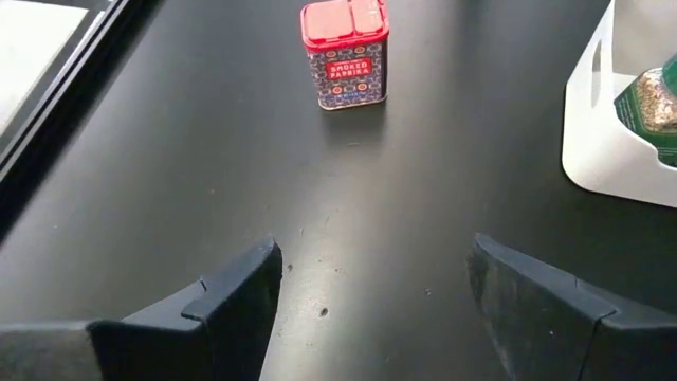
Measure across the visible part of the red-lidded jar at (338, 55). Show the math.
Real size ≈ 6.3 cm
Endpoints: (307, 55), (386, 55)
Size in the image = 386 - 307 = 79 px
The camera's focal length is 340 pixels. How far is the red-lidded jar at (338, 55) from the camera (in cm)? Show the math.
Distance = focal length × real size / size in the image = 340 × 6.3 / 79 = 27.1 cm
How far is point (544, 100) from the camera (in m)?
0.313
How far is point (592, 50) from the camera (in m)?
0.263
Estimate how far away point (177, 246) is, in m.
0.294
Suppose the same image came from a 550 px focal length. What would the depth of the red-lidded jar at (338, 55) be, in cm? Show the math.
Distance = focal length × real size / size in the image = 550 × 6.3 / 79 = 43.9 cm
